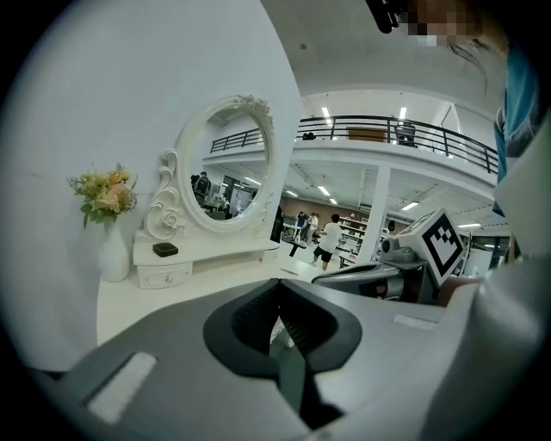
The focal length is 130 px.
Q1. Distance of the surface at (226, 270) from the lens? [centimeters] Number only.
A1. 52.6

Q2. What is the distance between the surface at (292, 146) and the surface at (250, 232), measured point to point? [centimeters] Number only.
A2. 73.4

Q3. Compared with the surface at (292, 146), is the surface at (254, 237) closer to the camera? True or false?
A3. True.

